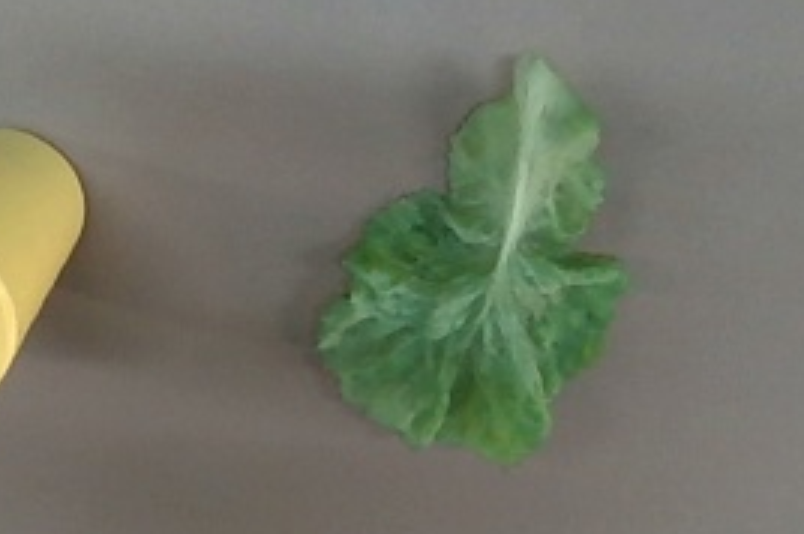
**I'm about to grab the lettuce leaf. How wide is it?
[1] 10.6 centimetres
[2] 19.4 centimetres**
[1]

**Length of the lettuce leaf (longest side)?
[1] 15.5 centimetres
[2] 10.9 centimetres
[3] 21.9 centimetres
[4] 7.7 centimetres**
[1]

